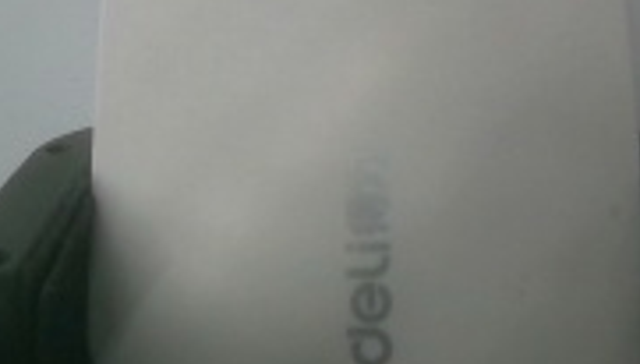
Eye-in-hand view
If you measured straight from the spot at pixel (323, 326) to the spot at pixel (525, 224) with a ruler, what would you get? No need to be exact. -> roughly 2 cm
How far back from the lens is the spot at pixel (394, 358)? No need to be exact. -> roughly 8 cm
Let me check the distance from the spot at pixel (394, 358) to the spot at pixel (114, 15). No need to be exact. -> roughly 5 cm
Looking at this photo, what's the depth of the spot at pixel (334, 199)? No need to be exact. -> roughly 8 cm
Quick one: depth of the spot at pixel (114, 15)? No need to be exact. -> roughly 8 cm
